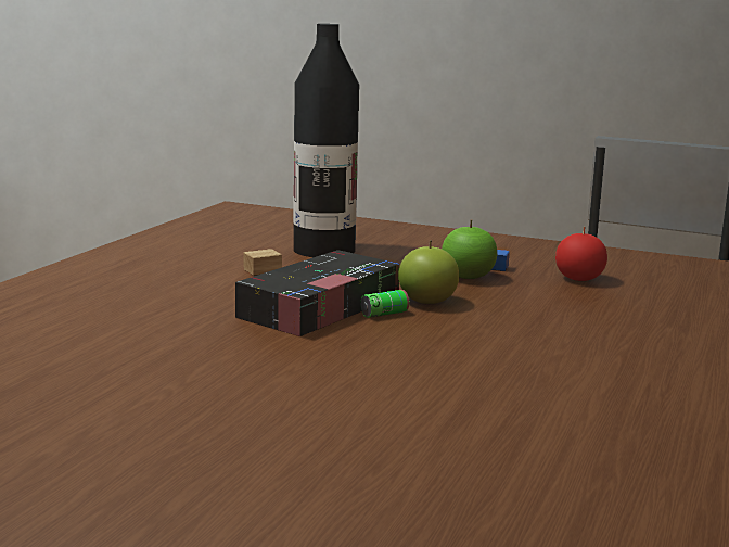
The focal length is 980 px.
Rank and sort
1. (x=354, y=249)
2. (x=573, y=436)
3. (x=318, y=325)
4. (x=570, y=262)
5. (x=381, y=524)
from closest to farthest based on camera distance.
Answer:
(x=381, y=524), (x=573, y=436), (x=318, y=325), (x=570, y=262), (x=354, y=249)

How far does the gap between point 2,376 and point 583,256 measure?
2.319 feet

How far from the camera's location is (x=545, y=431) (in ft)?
2.753

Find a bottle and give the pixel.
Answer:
(325, 149)

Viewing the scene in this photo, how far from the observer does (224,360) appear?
97.3cm

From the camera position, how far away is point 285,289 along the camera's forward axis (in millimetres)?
1065

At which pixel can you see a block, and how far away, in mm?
(261,261), 1259 mm

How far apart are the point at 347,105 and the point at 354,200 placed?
5.21 inches

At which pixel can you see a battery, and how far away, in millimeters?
(384, 303), 1106 millimeters

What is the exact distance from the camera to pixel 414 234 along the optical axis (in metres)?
1.489

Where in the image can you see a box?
(314, 291)

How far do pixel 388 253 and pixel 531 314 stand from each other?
0.299 metres

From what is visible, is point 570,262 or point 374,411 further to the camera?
point 570,262

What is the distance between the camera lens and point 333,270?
1138 mm

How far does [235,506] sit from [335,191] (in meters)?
0.683

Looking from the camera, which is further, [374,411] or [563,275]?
[563,275]

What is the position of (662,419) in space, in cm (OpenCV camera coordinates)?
(26.2, 12.8, 87.0)

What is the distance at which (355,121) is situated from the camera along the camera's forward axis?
1321 mm

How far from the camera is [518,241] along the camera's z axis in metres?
1.467

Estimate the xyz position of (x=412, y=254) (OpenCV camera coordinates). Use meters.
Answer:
(0.056, -0.022, 1.150)

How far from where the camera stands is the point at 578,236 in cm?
126.1
